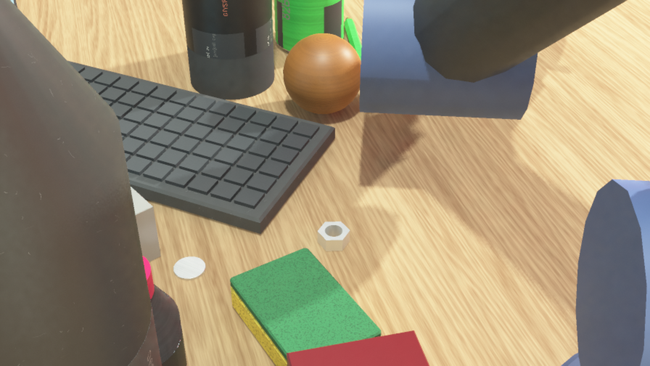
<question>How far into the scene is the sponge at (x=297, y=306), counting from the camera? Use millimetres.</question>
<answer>483 millimetres.</answer>
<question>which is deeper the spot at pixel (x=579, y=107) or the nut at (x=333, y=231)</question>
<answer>The spot at pixel (x=579, y=107).</answer>
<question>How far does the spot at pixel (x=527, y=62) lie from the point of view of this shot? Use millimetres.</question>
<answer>520 millimetres.</answer>
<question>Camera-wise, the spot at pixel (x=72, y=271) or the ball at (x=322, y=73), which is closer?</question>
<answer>The spot at pixel (x=72, y=271).</answer>
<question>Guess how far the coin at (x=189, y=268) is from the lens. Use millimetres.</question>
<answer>541 millimetres.</answer>
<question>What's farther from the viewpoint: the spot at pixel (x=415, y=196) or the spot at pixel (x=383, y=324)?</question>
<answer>The spot at pixel (x=415, y=196).</answer>
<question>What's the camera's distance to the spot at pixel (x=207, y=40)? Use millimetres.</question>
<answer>682 millimetres.</answer>
